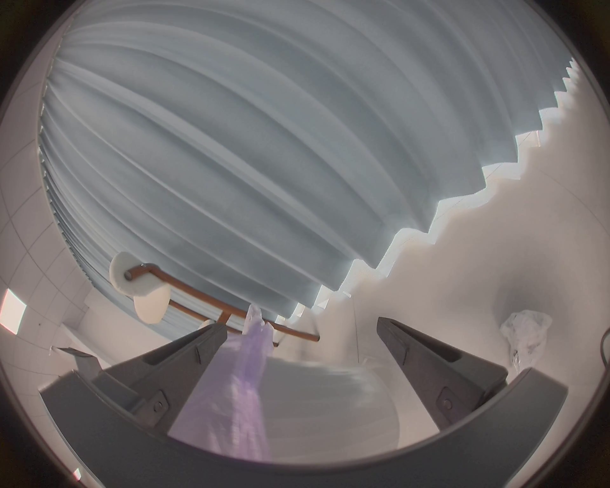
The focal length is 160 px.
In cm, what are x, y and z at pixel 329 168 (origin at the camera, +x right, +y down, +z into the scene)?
(7.1, -21.5, 43.6)

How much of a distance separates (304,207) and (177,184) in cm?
40.3

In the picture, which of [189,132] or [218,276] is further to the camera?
[218,276]

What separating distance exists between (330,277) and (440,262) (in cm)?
38.8

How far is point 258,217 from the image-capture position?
51.0 cm

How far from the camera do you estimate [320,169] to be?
1.402ft

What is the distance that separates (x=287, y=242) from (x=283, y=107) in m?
0.40

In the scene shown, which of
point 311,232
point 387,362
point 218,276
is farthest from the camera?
point 218,276

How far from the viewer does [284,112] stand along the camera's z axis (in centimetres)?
33.0

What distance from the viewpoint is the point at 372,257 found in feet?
1.77

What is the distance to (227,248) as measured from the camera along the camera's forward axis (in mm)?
595

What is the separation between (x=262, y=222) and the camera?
51.7 cm

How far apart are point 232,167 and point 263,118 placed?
0.564ft

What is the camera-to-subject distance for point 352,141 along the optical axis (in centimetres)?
32.0

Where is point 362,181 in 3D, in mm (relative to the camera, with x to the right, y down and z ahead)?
(167, -181, 439)

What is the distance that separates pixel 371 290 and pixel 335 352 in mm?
256

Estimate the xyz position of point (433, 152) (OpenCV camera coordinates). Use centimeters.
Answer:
(34.4, -24.4, 32.9)

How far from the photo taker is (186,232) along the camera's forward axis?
53.3 centimetres

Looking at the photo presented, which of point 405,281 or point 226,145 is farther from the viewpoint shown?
point 405,281

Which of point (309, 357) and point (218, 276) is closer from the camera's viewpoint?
point (309, 357)

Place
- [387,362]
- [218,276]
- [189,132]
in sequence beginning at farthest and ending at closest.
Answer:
[218,276]
[387,362]
[189,132]

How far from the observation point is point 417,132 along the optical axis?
30.7cm

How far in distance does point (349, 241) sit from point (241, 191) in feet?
1.22
